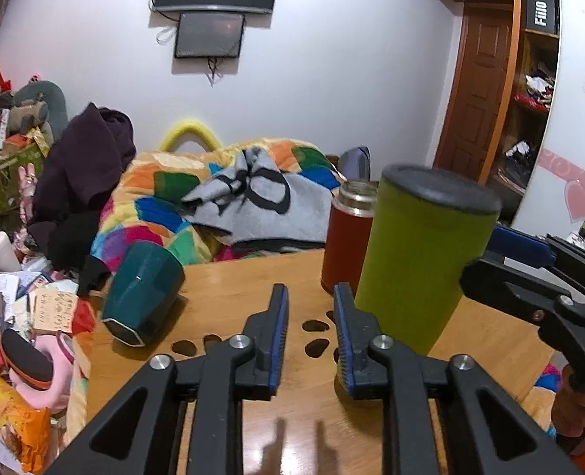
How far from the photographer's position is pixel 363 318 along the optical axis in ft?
0.304

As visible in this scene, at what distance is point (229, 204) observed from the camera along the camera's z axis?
1.811ft

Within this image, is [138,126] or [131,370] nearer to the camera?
[131,370]

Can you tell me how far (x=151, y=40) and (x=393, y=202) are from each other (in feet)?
5.767

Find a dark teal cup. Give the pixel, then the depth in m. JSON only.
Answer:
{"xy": [140, 291], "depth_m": 0.202}

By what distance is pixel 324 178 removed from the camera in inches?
33.95

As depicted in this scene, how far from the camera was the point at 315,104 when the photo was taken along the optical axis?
66.84 inches

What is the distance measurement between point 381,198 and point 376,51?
209.0 centimetres

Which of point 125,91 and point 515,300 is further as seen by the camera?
point 125,91

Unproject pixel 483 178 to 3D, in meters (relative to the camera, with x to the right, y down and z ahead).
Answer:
(1.101, -0.330, 1.218)

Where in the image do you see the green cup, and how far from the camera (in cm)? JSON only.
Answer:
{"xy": [417, 265], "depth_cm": 10.6}

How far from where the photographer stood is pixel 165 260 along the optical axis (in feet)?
0.772

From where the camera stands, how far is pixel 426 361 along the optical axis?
69 mm

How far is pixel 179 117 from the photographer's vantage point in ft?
4.744

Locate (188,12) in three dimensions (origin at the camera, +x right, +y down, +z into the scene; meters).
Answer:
(-0.641, -1.273, 1.022)

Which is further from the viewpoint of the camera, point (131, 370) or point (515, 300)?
point (131, 370)

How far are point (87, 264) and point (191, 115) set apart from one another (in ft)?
4.428

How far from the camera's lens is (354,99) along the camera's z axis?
1.760 meters

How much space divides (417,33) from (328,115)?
1.136 meters
